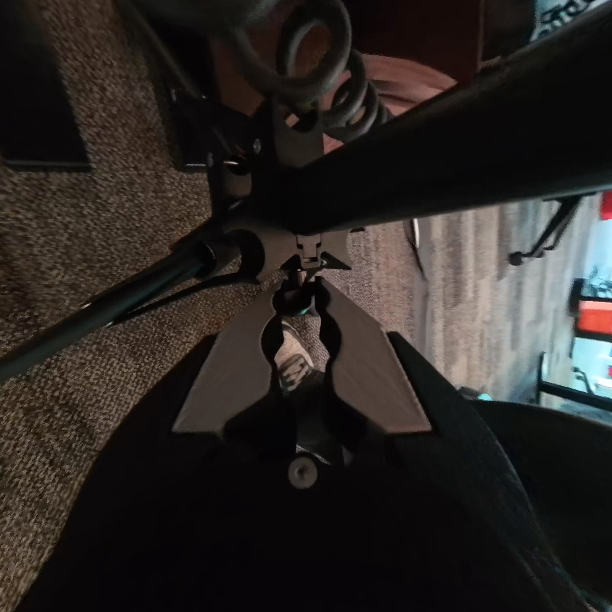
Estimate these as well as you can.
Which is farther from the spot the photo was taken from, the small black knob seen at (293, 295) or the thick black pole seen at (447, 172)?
the small black knob
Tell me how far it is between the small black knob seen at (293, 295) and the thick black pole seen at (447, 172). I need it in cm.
~8.4 cm
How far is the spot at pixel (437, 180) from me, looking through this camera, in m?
~0.061 m
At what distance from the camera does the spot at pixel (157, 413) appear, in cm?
~6.7 cm
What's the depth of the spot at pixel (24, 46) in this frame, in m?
~0.276 m
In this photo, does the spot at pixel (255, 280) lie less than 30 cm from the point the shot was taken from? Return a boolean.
true
